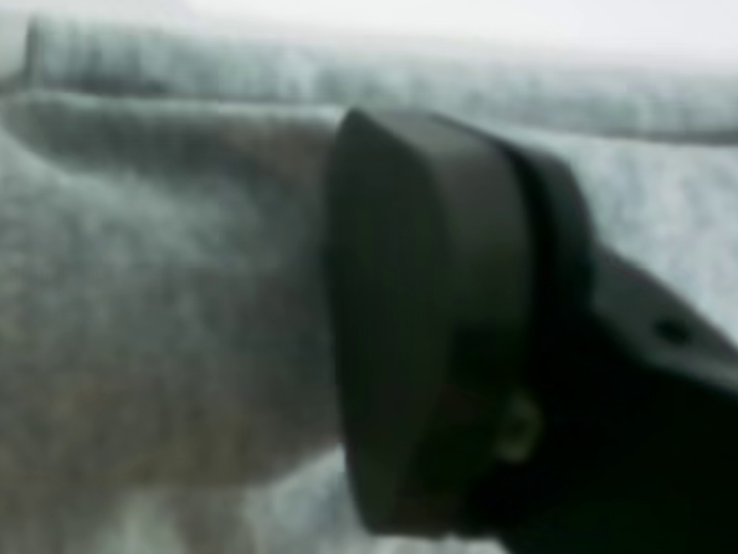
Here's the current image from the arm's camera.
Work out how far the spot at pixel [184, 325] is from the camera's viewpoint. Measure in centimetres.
10.3
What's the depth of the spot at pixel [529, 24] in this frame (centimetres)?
14.8
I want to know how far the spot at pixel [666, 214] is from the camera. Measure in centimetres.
13.4
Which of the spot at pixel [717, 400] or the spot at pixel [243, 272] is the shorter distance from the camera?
spot at pixel [717, 400]
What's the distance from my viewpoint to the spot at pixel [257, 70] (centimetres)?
12.8
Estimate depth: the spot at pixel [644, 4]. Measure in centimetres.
15.7
